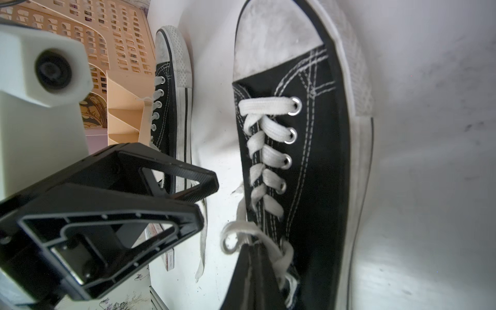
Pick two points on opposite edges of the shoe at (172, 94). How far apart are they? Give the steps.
Physical span ~ 5.5 cm
Edge pixels: (153, 94), (192, 94)
Span in pixels = 192 - 153 = 39 px
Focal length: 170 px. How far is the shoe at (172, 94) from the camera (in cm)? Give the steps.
Depth = focal length * physical span / span in pixels = 170 * 5.5 / 39 = 24.0 cm
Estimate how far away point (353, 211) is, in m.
0.09
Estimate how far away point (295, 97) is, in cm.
9.6
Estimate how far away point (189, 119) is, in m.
0.27
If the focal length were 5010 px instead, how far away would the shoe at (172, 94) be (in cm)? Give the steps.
Depth = focal length * physical span / span in pixels = 5010 * 5.5 / 39 = 706.5 cm
